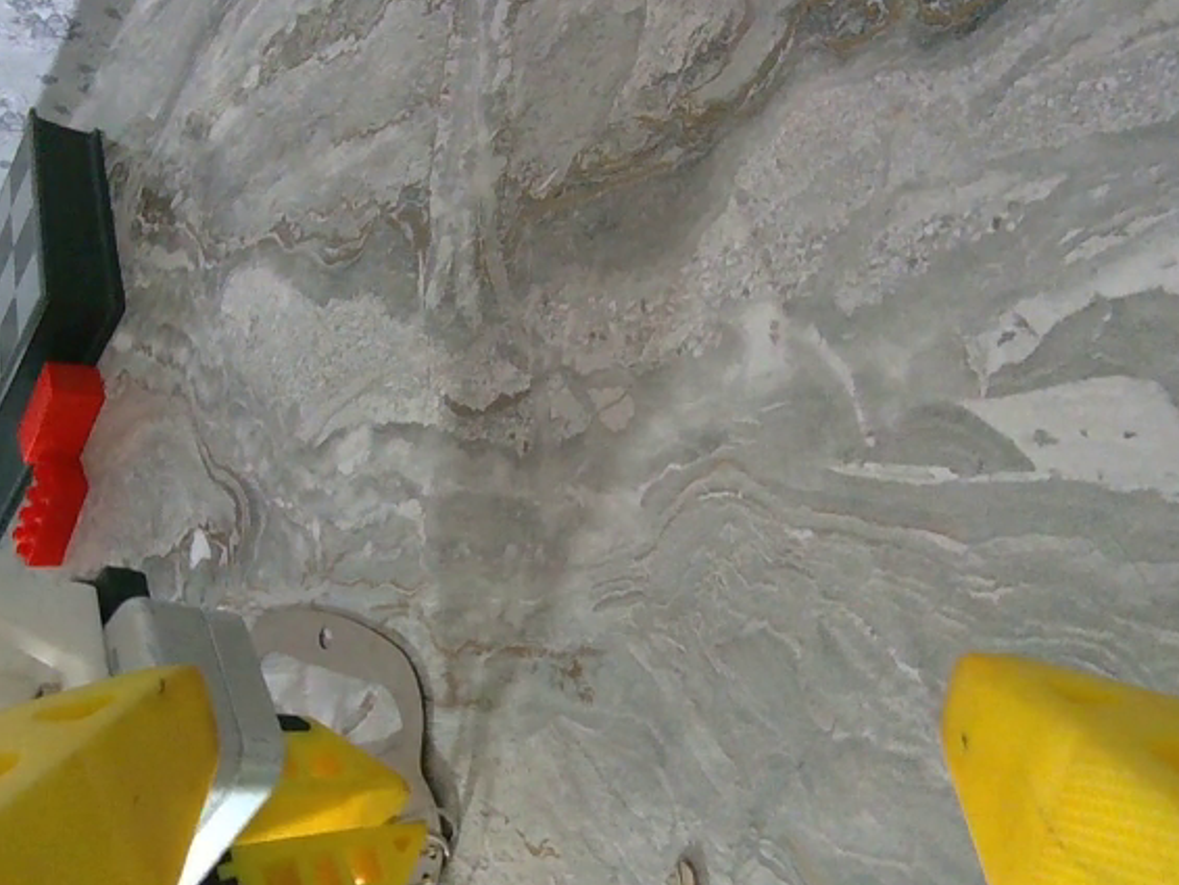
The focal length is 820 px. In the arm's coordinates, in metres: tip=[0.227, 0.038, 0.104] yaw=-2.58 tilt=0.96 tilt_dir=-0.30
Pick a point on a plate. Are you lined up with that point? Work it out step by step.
Plate: at (349, 668)
Going straight down, the gripper lands at: (903, 644)
Offset right in the picture ≈ -0.196 m
Offset up in the picture ≈ -0.015 m
Picture right, in the arm's axes = (cos(yaw), sin(yaw)) = (cos(-2.58), sin(-2.58)) = (-0.846, -0.533)
Picture up, in the arm's axes = (-sin(yaw), cos(yaw)) = (0.533, -0.846)
Move = offset right * picture right + offset up * picture up = -0.196 * (-0.846, -0.533) + (-0.015) * (0.533, -0.846) = (0.158, 0.117) m
Goal = tip + move = (0.227, 0.038) + (0.158, 0.117) = (0.385, 0.155) m
Length of the move = sqrt(0.158^2 + 0.117^2) = 0.197 m
Lined up (within 0.02 m)? 0.197 >= 0.02, so no
